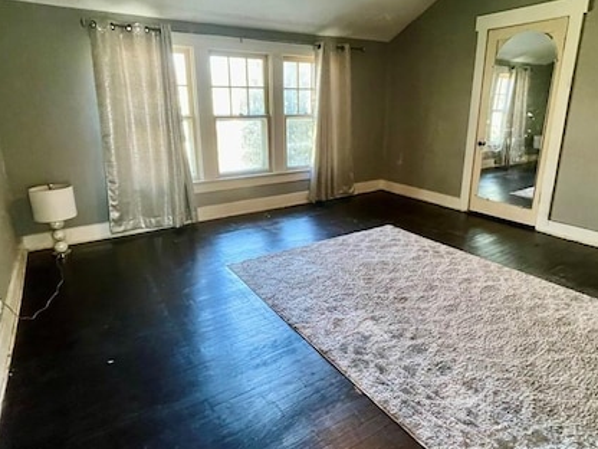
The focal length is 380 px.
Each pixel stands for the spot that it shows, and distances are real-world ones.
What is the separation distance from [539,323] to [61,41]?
14.1 feet

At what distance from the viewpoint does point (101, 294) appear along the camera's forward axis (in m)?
2.75

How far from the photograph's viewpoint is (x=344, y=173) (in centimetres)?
521

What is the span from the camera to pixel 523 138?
4.07m

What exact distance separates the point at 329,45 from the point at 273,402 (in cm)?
416

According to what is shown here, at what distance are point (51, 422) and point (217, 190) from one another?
9.92ft

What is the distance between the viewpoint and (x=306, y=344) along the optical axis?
7.09 ft

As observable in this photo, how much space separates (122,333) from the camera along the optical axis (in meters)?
2.29

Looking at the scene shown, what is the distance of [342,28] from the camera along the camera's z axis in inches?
180

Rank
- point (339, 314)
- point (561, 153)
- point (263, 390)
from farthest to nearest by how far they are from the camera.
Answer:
point (561, 153)
point (339, 314)
point (263, 390)

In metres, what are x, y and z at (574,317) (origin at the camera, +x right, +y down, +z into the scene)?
(1.72, 0.57, 2.36)

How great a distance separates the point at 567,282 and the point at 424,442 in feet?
6.76

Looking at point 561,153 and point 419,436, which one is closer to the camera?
point 419,436

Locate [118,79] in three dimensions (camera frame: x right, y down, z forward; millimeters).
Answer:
(-1662, -1344, 3481)

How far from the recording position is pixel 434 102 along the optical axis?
4782 mm

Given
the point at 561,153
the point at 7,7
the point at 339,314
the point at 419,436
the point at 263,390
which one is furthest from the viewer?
the point at 561,153

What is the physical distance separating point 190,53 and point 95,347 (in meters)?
3.00

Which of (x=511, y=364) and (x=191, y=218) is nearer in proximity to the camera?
(x=511, y=364)

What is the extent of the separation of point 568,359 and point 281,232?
2.63m

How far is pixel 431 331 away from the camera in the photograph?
2.23 meters

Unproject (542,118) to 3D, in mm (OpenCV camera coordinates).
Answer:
(2512, -1096, 3795)

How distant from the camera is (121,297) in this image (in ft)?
8.88
